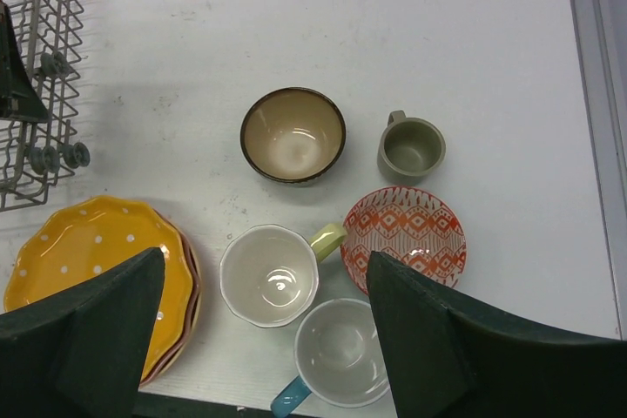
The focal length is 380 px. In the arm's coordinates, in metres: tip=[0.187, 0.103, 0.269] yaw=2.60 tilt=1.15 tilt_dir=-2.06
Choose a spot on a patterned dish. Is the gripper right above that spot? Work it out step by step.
Patterned dish: at (401, 222)
Spot straight below the gripper: (291, 289)
Error right in the picture ≈ 0.115 m
Error up in the picture ≈ 0.073 m
Picture right, in the arm's axes = (cos(yaw), sin(yaw)) = (cos(2.60), sin(2.60)) = (-0.857, 0.516)
Picture up, in the arm's axes = (-sin(yaw), cos(yaw)) = (-0.516, -0.857)
Move = error right × picture right + error up × picture up = 0.115 × (-0.857, 0.516) + 0.073 × (-0.516, -0.857) = (-0.136, -0.003) m
Goal = tip + move = (0.187, 0.103) + (-0.136, -0.003) = (0.051, 0.100) m
Length of the move = √((-0.136)² + (-0.003)²) = 0.136 m
Lined up (within 0.02 m)? 0.136 ≥ 0.02, so no
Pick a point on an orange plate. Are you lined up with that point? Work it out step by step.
Orange plate: at (104, 230)
Spot straight below the gripper: (291, 289)
Error right in the picture ≈ -0.201 m
Error up in the picture ≈ 0.063 m
Picture right, in the arm's axes = (cos(yaw), sin(yaw)) = (cos(2.60), sin(2.60)) = (-0.857, 0.516)
Picture up, in the arm's axes = (-sin(yaw), cos(yaw)) = (-0.516, -0.857)
Move = error right × picture right + error up × picture up = -0.201 × (-0.857, 0.516) + 0.063 × (-0.516, -0.857) = (0.140, -0.158) m
Goal = tip + move = (0.187, 0.103) + (0.140, -0.158) = (0.327, -0.055) m
Length of the move = √(0.140² + (-0.158)²) = 0.211 m
Lined up (within 0.02 m)? 0.211 ≥ 0.02, so no
